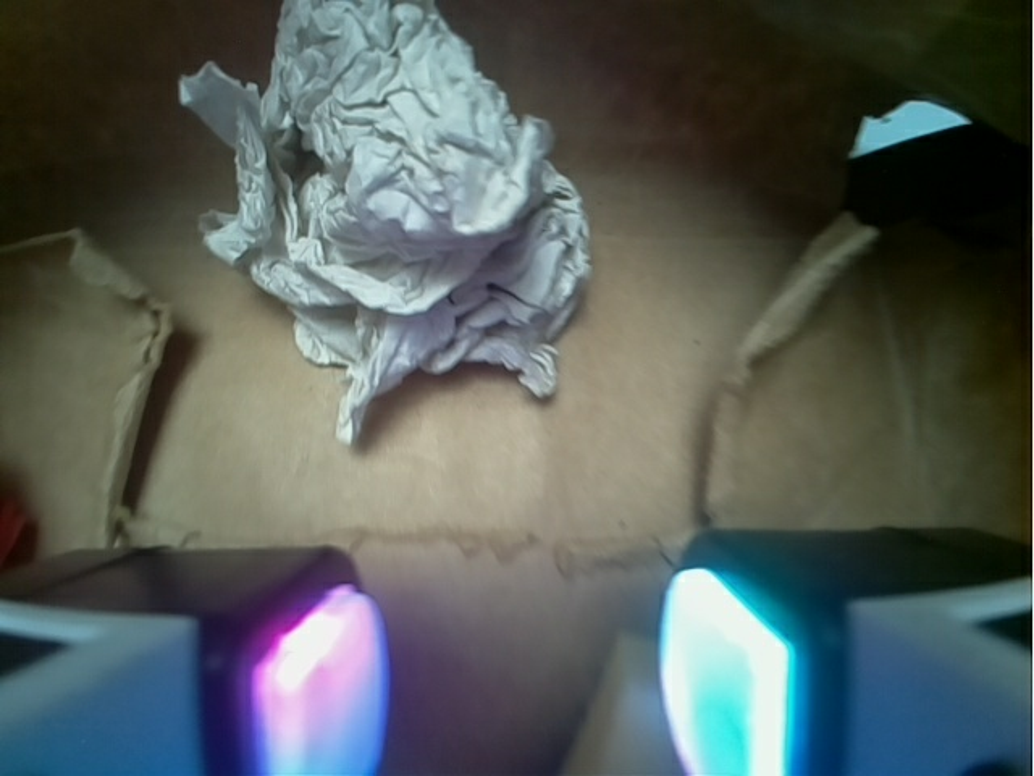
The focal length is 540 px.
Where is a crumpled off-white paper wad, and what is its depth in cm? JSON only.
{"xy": [406, 194], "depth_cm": 6.7}
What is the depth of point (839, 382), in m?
0.105
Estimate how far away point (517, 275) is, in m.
0.087
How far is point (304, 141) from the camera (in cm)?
7.8
